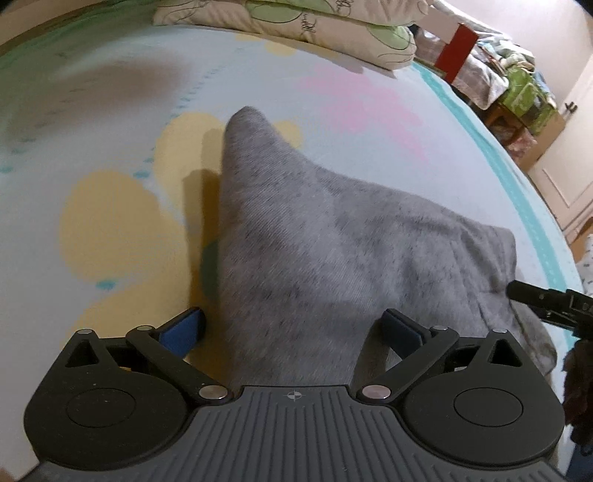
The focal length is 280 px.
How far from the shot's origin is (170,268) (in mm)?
143

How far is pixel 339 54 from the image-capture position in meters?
0.549

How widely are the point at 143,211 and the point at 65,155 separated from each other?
107 mm

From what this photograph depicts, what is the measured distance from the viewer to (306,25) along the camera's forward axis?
0.500m

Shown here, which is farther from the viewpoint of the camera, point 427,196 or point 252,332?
point 427,196

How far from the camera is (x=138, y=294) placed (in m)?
0.128

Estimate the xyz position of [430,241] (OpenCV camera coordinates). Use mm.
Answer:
(102, -6, 186)

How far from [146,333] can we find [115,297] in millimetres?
52

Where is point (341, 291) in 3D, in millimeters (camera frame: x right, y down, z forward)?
(25, 21, 139)

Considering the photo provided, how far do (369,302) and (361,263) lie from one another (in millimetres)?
25

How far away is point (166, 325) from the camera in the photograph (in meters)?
0.101

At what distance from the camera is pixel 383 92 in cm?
44.5

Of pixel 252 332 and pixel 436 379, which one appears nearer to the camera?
pixel 436 379

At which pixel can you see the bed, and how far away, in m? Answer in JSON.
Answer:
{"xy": [93, 156], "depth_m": 0.169}

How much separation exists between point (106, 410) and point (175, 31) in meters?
0.645

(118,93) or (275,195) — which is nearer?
(275,195)

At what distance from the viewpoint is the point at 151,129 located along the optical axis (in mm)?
205

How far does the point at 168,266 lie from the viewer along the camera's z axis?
143mm
